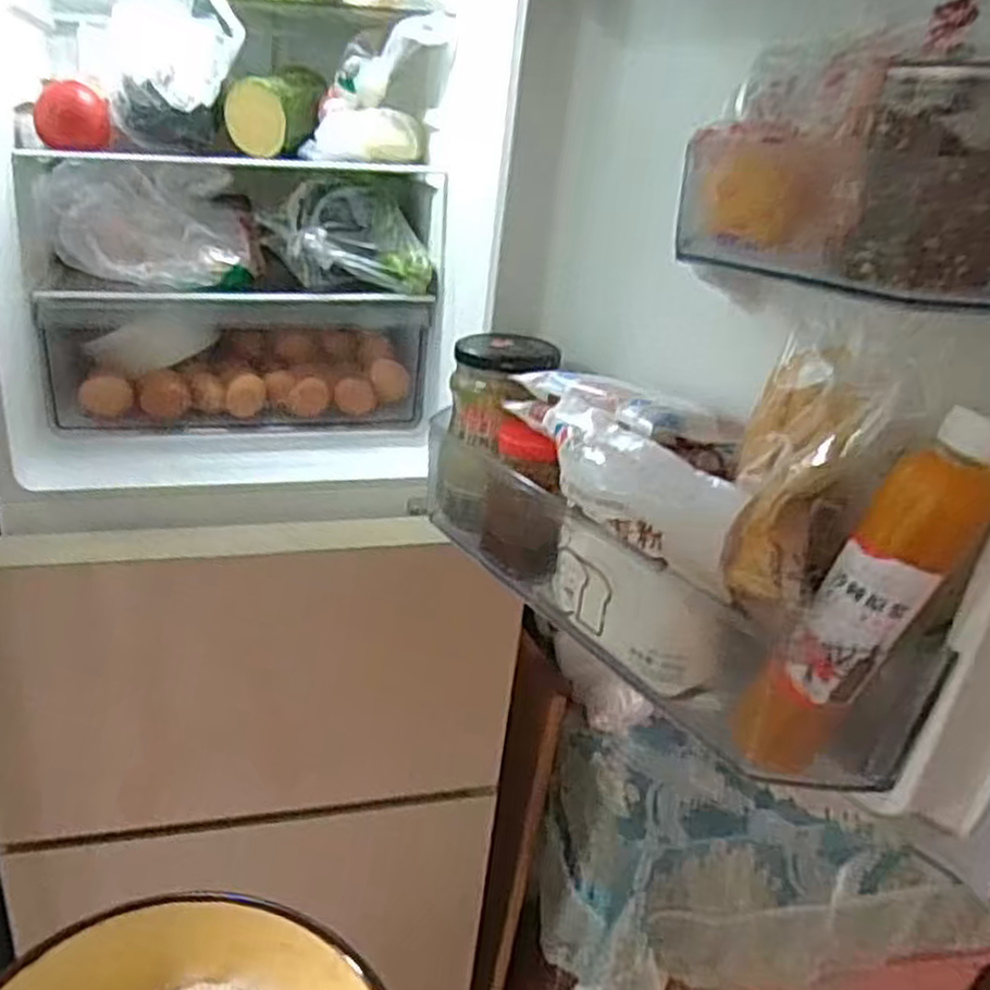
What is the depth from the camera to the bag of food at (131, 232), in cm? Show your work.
Opposite edges: (40, 218), (251, 234)
Physical span across the line of sight ≈ 24.0 cm
Span in pixels = √((251 − 40)² + (234 − 218)²) = 212 px
Focal length ≈ 840 px
Distance from the camera = focal length × physical span / span in pixels = 840 × 24.0 / 212 = 95.1 cm
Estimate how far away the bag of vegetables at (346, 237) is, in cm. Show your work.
Opposite edges: (261, 242), (428, 249)
Physical span across the line of sight ≈ 19.2 cm
Span in pixels = √((428 − 261)² + (249 − 242)²) = 167 px
Distance from the camera = focal length × physical span / span in pixels = 840 × 19.2 / 167 = 96.6 cm
